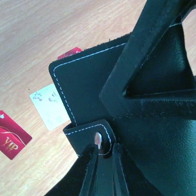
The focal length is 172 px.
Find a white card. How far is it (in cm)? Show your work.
Location: (49, 106)
Endpoints: (41, 89), (60, 125)
Size in the image = sqrt((60 - 41)^2 + (125 - 89)^2) = 41 px
Physical size: about 8.6 cm
Depth = focal length * physical size / size in the image = 172 * 8.6 / 41 = 36.1 cm
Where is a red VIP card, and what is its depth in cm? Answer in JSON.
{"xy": [5, 135], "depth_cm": 32.8}
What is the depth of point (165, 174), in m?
0.086
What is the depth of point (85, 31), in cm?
41.2
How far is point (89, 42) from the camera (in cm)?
40.7
